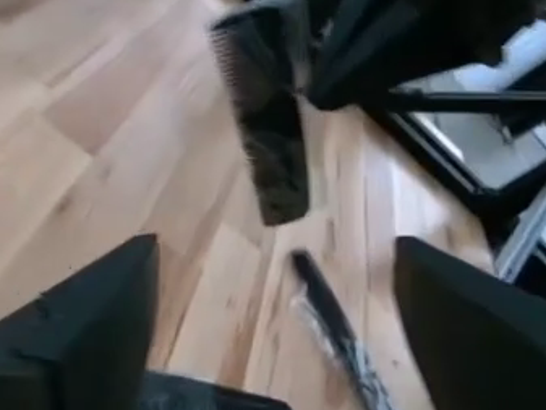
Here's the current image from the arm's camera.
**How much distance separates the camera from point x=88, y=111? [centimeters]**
Roughly 31 centimetres

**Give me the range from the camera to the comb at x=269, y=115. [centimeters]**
Roughly 22 centimetres

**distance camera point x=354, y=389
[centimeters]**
Roughly 34 centimetres

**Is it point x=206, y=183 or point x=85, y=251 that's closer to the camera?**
Point x=85, y=251

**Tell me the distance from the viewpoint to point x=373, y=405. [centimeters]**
Roughly 34 centimetres

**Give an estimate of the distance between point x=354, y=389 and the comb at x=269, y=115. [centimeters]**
Roughly 20 centimetres

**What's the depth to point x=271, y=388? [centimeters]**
Roughly 29 centimetres

